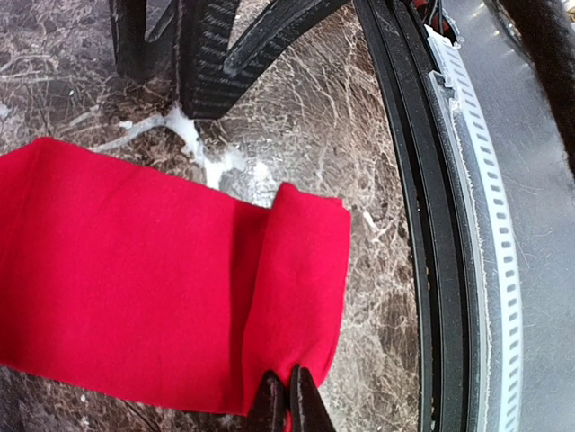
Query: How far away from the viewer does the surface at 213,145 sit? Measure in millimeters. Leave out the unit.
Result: 120
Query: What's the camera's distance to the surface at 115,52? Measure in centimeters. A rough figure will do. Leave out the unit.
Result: 8
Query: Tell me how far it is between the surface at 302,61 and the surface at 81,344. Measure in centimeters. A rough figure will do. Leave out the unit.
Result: 16
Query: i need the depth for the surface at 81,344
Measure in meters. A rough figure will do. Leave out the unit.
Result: 0.08
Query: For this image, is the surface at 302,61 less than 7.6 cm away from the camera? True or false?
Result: False
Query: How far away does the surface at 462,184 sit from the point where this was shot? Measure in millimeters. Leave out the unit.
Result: 181
